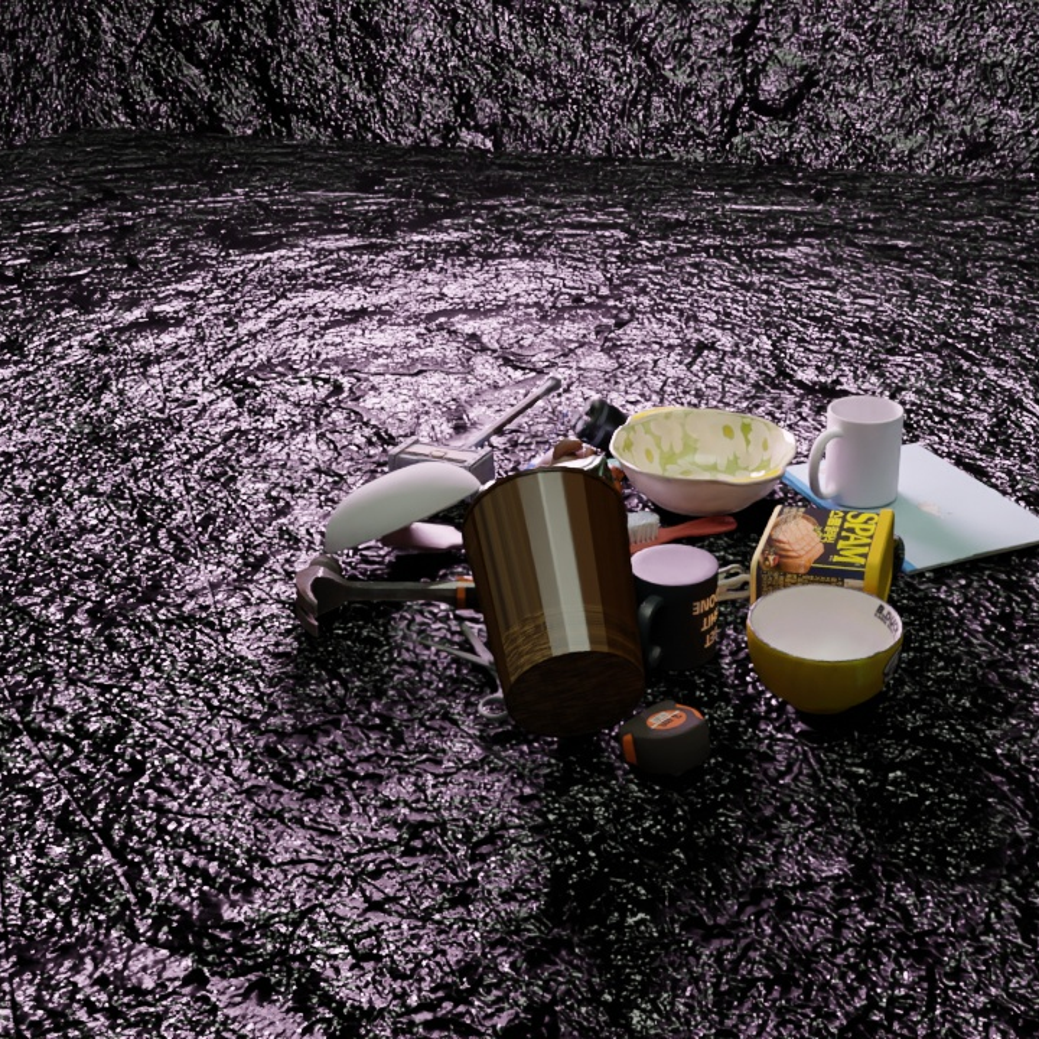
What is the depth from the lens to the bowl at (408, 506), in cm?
119.3
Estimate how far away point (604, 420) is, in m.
1.43
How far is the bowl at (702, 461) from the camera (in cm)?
134.7
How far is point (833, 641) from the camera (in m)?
0.97
